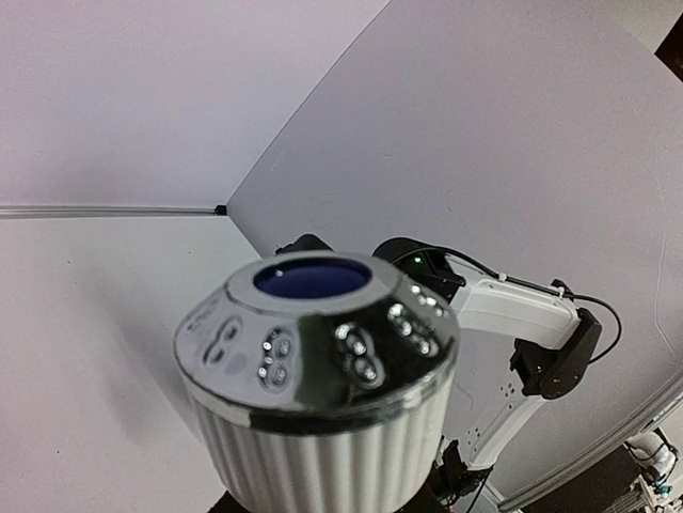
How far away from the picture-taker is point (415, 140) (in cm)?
72.1

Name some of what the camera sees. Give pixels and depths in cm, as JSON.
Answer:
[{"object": "knob", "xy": [321, 418], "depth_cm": 3.8}]

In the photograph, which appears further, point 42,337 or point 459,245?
point 459,245

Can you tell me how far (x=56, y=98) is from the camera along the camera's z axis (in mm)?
390

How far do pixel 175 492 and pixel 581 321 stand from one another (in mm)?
510

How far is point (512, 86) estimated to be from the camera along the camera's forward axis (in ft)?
2.036

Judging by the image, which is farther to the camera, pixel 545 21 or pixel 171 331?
pixel 545 21

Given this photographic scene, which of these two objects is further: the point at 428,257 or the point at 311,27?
the point at 311,27

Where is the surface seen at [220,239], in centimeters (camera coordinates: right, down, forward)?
(-25.3, -2.3, 79.4)

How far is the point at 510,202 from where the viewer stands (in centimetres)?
64.7

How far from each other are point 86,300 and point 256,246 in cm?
50.2

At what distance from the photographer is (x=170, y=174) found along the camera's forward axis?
0.698 m

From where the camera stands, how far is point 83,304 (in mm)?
427

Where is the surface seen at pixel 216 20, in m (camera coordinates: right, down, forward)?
(-0.190, -0.374, 0.493)

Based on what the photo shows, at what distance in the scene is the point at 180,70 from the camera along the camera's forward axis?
52.4 centimetres

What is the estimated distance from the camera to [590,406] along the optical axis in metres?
0.585

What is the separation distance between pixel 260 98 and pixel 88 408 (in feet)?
2.148

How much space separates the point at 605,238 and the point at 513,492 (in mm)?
611
